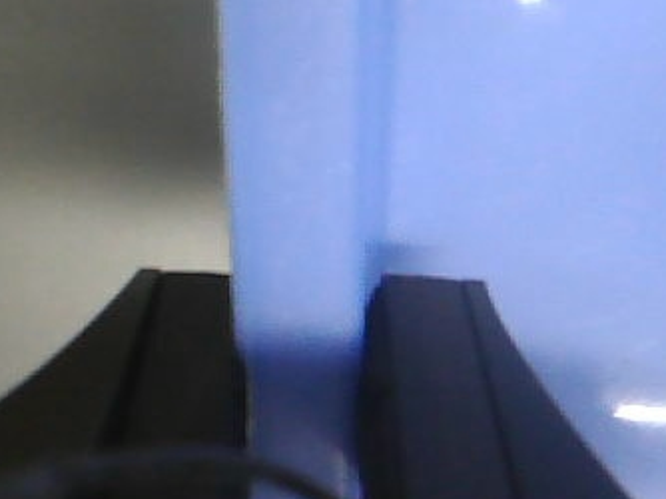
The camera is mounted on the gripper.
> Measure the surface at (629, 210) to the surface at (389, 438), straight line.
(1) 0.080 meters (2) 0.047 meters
(1)
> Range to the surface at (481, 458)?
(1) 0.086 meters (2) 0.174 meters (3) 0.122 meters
(1)
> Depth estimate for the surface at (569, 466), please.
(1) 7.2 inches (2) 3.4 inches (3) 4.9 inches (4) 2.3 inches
(2)
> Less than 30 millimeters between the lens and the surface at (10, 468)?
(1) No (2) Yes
(1)
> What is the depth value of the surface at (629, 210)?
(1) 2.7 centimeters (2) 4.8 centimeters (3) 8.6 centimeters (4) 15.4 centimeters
(4)
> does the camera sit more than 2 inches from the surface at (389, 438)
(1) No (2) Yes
(2)
